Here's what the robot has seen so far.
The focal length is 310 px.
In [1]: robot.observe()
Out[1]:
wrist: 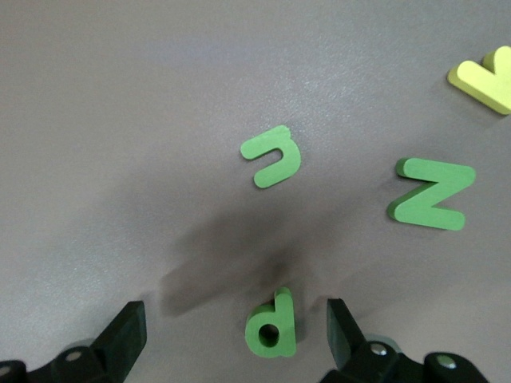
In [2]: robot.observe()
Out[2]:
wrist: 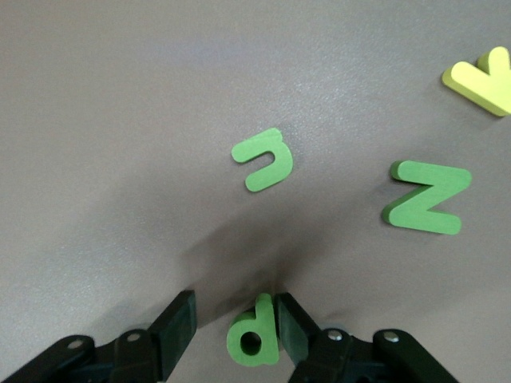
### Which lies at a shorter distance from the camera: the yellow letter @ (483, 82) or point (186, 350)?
the yellow letter @ (483, 82)

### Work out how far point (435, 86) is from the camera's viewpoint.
roughly 136mm

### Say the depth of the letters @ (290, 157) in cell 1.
roughly 139mm

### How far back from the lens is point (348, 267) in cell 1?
roughly 149mm

